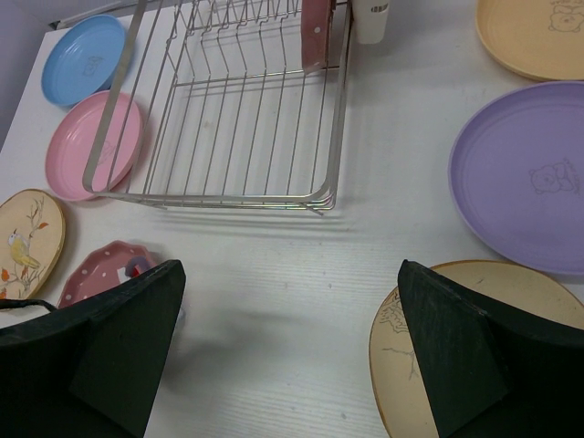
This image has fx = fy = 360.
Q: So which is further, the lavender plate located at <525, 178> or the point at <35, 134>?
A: point at <35, 134>
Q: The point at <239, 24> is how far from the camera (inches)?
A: 22
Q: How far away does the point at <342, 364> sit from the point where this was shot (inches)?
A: 15
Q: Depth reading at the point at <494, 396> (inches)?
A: 3
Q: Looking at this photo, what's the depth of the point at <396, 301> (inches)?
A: 14
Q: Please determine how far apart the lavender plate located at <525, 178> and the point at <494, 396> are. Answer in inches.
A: 14
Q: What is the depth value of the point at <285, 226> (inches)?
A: 17
